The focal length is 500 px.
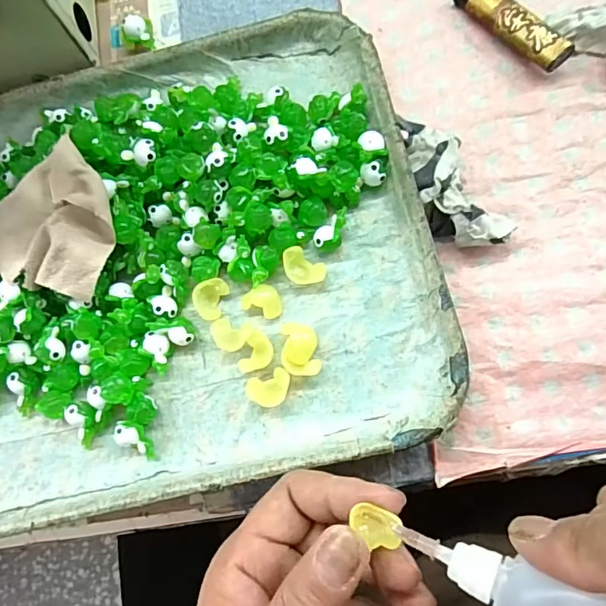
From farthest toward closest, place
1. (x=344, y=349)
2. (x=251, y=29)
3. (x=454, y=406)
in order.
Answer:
(x=251, y=29)
(x=344, y=349)
(x=454, y=406)

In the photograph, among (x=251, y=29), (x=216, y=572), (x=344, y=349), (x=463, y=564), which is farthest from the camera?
(x=251, y=29)

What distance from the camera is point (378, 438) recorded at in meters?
0.25

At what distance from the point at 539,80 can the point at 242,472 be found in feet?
0.93

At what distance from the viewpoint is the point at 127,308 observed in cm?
27.9

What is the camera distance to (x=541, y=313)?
0.891ft

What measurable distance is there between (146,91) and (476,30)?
0.21 metres

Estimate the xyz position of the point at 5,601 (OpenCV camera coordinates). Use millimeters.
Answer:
(-596, 599, 1002)

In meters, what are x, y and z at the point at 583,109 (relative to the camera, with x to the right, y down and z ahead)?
(0.165, -0.114, 0.294)

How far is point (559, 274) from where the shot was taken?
275 millimetres

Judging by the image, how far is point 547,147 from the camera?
0.29 meters

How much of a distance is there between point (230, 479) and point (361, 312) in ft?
0.37

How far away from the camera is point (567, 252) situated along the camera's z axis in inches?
10.98

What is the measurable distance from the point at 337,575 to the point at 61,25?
12.82 inches

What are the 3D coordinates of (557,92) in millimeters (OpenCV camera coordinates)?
(152, -126, 298)

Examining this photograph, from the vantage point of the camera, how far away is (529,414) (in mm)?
266

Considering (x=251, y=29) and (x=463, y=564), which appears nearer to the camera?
(x=463, y=564)

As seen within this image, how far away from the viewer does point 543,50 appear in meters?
0.29

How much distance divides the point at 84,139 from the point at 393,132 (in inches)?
6.83

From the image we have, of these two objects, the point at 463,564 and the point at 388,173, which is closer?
the point at 463,564

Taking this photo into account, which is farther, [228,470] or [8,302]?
[8,302]

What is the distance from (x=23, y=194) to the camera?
274 millimetres

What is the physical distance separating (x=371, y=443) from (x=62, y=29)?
0.30 meters
